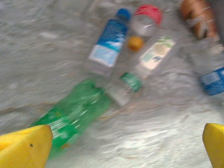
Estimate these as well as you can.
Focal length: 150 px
<question>Tell me whether the green bottle at pixel column 72, row 114 or the red-capped bottle at pixel column 147, row 16 is closer to the end effector's fingertips.</question>
<answer>the green bottle</answer>
<question>From the wrist camera view, is the orange-brown bottle at pixel column 197, row 15 on the gripper's left side?</question>
<answer>no</answer>
<question>How distant is the blue-labelled bottle at pixel column 107, row 45 from the gripper fingertips?</question>
<answer>0.188 m</answer>
